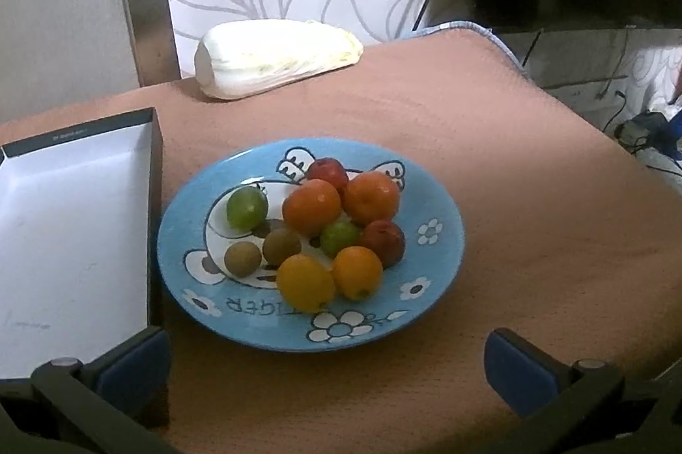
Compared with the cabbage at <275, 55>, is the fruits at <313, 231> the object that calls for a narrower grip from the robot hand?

yes

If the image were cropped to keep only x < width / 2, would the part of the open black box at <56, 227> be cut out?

no

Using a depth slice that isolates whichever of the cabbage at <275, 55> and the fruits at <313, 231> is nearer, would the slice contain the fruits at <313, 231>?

yes

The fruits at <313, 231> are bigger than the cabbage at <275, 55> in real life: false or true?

false

